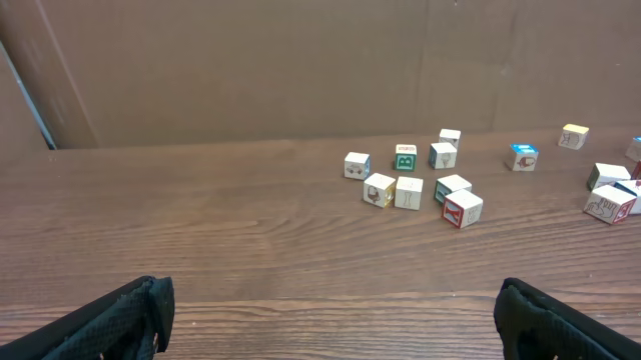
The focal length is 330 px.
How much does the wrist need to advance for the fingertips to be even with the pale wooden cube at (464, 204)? Approx. 24.1 cm
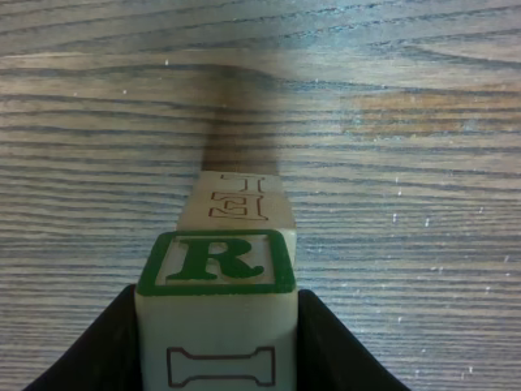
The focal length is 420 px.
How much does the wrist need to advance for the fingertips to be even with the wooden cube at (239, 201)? Approx. 3.6 cm
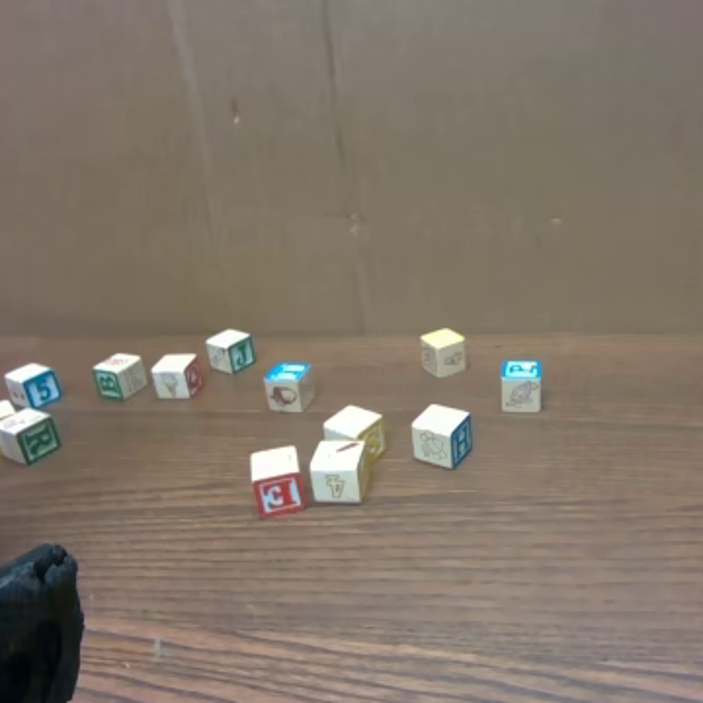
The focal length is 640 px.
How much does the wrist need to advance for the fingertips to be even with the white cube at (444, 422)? Approx. 30.2 cm
